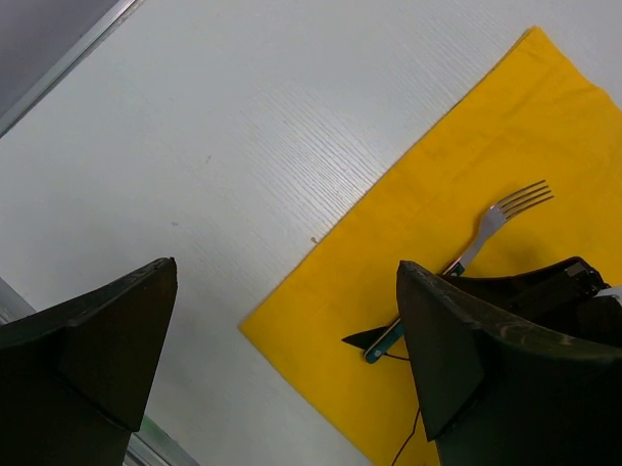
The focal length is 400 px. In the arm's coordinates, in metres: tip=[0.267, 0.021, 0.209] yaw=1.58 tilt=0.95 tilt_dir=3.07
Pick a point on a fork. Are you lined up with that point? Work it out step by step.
Fork: pixel (532, 195)
Going straight down, the gripper lands at: (266, 257)
Offset right in the image ≈ 0.239 m
Offset up in the image ≈ 0.056 m
Image right, in the arm's axes = (cos(yaw), sin(yaw)) = (cos(1.58), sin(1.58)) = (-0.009, 1.000)
Image up, in the arm's axes = (-sin(yaw), cos(yaw)) = (-1.000, -0.009)
Move = offset right × image right + offset up × image up = 0.239 × (-0.009, 1.000) + 0.056 × (-1.000, -0.009) = (-0.058, 0.238) m
New position = tip + move = (0.267, 0.021) + (-0.058, 0.238) = (0.209, 0.259) m
Length of the move = √((-0.058)² + 0.238²) = 0.245 m
Lined up (within 0.02 m)? 0.245 ≥ 0.02, so no
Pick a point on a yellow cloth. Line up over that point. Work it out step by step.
Yellow cloth: pixel (534, 123)
Going straight down, the gripper lands at: (266, 257)
Offset right in the image ≈ 0.241 m
Offset up in the image ≈ 0.122 m
Image right, in the arm's axes = (cos(yaw), sin(yaw)) = (cos(1.58), sin(1.58)) = (-0.009, 1.000)
Image up, in the arm's axes = (-sin(yaw), cos(yaw)) = (-1.000, -0.009)
Move = offset right × image right + offset up × image up = 0.241 × (-0.009, 1.000) + 0.122 × (-1.000, -0.009) = (-0.124, 0.240) m
New position = tip + move = (0.267, 0.021) + (-0.124, 0.240) = (0.143, 0.261) m
Length of the move = √((-0.124)² + 0.240²) = 0.270 m
Already lined up (within 0.02 m)? 0.270 ≥ 0.02, so no
